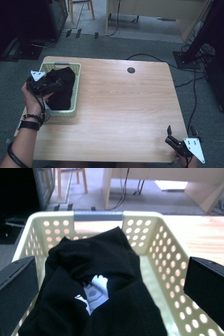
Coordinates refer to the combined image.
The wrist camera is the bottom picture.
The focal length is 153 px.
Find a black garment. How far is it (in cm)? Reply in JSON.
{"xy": [102, 283], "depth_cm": 18.3}
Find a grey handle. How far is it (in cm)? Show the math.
Position in the image: (98, 215)
Edge pixels: (73, 215), (122, 215)
Span in pixels = 122 - 73 = 49 px
Real span ~ 7.7 cm
Distance from the camera = focal length * real span / span in pixels = 153 * 7.7 / 49 = 24.0 cm
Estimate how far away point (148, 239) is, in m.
0.274
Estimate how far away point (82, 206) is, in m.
1.674
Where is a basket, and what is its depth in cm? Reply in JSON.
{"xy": [154, 234], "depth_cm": 26.0}
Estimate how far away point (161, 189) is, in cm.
206.4
